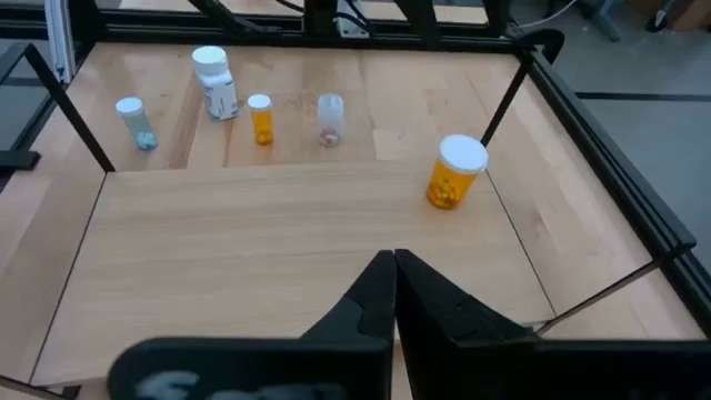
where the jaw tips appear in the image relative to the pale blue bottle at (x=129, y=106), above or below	Below.
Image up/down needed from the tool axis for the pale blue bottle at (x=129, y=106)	Up.
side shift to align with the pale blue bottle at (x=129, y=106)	Left 268 mm.
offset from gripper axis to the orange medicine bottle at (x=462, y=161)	Right 83 mm and down 23 mm.
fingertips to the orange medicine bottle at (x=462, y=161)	235 mm.
